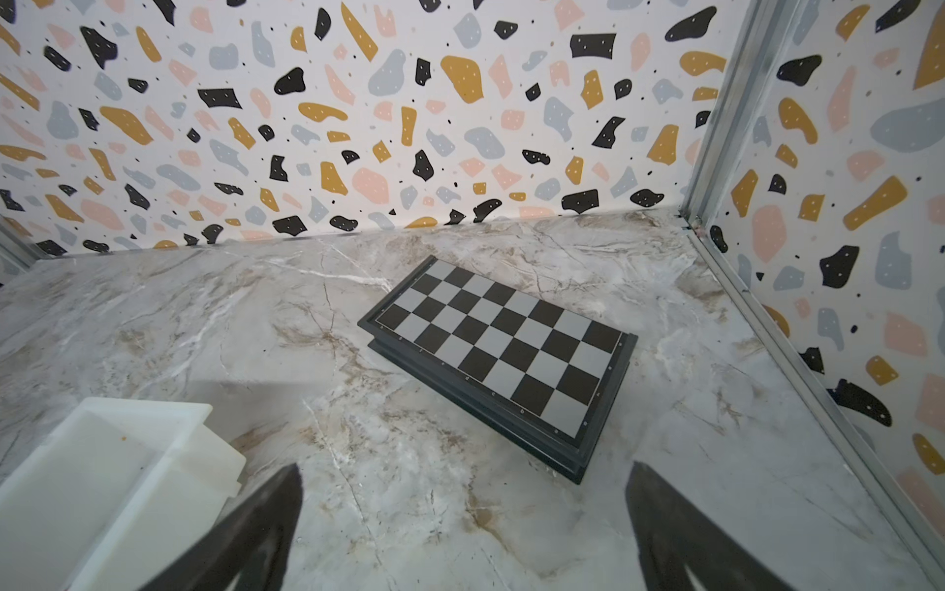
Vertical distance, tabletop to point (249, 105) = 0.18 m
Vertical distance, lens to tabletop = 0.29 m
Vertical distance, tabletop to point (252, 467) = 0.00 m
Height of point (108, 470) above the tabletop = 0.03 m
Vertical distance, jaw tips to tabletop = 0.18 m
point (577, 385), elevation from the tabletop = 0.04 m
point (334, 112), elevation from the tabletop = 0.16 m
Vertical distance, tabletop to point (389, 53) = 0.21 m
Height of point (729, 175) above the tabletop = 0.04 m
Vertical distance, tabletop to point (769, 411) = 0.00 m
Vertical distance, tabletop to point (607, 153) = 0.07 m
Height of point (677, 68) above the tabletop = 0.16 m
